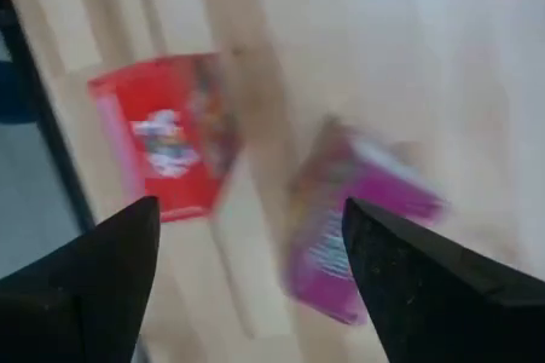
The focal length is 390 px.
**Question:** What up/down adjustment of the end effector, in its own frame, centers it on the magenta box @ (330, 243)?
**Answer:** 0.047 m down

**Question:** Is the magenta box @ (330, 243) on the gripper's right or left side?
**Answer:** right

